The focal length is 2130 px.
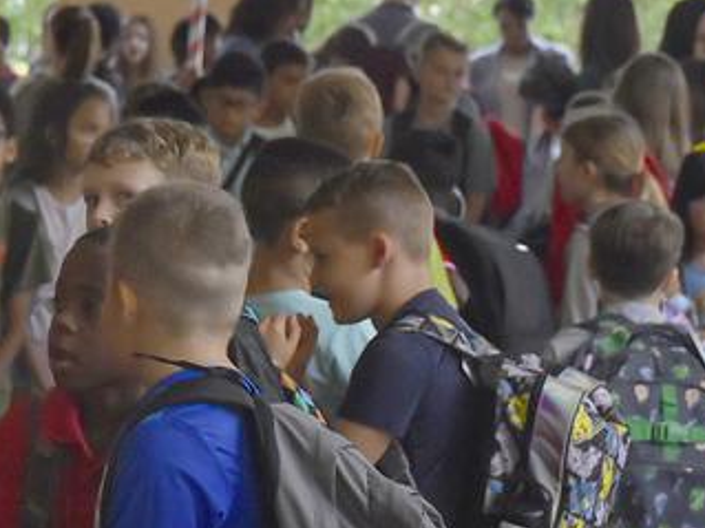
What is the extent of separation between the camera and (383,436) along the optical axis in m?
3.92

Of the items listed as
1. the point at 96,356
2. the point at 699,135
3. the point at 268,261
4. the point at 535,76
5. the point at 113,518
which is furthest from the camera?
the point at 535,76

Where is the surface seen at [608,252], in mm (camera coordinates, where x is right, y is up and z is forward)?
(601, 27, 5046)

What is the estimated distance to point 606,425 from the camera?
158 inches

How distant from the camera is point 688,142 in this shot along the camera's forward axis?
7474mm

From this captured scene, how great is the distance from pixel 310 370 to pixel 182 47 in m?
8.63

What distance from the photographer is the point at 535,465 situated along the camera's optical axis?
12.9ft

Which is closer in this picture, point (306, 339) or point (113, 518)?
point (113, 518)

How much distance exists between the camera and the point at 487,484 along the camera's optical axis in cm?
394

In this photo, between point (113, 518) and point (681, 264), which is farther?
point (681, 264)

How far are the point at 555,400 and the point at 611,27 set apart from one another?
248 inches

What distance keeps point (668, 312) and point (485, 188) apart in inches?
107

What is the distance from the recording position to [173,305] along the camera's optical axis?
3.01 m

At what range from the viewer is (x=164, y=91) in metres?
6.92

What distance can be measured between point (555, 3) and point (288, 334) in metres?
30.6

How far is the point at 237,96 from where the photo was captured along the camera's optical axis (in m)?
7.27

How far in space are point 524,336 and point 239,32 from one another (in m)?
5.19

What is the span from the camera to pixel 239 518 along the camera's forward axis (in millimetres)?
2880

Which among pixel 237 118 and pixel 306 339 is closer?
pixel 306 339

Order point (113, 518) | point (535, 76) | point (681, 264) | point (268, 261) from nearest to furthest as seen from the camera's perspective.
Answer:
1. point (113, 518)
2. point (268, 261)
3. point (681, 264)
4. point (535, 76)

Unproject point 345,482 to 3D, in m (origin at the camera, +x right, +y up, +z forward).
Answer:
(-0.01, -0.29, 2.87)

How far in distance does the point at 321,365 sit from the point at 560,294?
270cm

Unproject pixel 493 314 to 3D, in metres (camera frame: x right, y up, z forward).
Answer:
(0.35, -0.13, 5.37)
